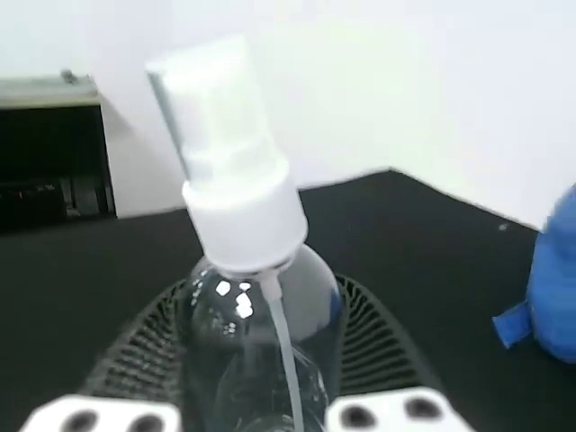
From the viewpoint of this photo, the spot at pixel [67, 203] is 140.5 cm away.
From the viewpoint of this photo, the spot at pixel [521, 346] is 24.8 cm away.
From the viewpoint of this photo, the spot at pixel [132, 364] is 8.8 cm away.
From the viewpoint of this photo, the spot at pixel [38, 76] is 136.9 cm away.
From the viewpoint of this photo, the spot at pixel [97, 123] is 133.2 cm away.
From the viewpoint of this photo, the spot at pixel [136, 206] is 150.3 cm away.
